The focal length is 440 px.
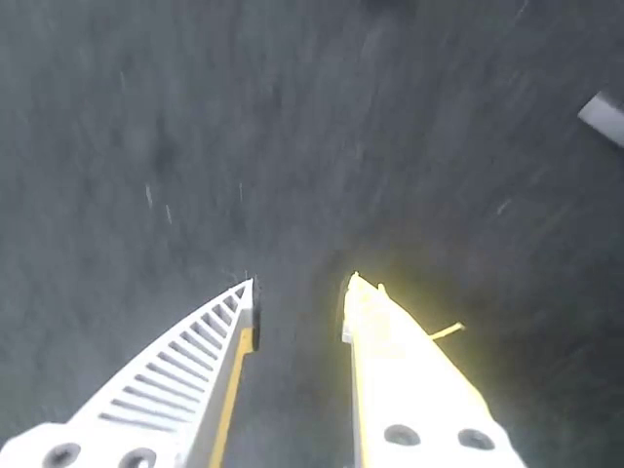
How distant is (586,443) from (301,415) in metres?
0.083

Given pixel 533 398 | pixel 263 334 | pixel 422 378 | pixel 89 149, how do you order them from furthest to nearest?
pixel 89 149 > pixel 263 334 > pixel 533 398 > pixel 422 378

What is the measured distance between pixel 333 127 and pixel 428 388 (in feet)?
0.313

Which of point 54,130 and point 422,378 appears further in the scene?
point 54,130

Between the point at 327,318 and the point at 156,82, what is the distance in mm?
110

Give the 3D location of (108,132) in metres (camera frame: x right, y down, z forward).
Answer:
(-0.075, -0.037, 0.174)

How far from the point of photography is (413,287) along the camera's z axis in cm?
14.1

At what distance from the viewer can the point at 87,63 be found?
0.180 meters

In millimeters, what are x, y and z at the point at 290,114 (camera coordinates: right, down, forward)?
(-4, -40, 157)

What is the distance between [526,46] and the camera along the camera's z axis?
14.1 centimetres

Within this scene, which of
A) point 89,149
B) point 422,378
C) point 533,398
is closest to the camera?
point 422,378

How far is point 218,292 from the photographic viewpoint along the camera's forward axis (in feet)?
0.512

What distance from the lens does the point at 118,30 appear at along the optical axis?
0.586 feet

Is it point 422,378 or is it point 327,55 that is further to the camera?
point 327,55

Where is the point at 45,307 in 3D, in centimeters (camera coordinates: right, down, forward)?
(-9.9, 3.1, 17.2)

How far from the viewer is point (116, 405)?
3.19 inches

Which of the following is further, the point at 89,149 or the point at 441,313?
the point at 89,149

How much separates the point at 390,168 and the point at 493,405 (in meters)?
0.079

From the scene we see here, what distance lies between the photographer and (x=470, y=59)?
5.68 inches

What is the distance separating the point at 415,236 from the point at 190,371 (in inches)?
3.27

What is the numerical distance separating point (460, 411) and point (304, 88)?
116 millimetres

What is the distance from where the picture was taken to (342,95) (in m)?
0.153

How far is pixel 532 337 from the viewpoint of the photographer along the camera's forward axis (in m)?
0.132
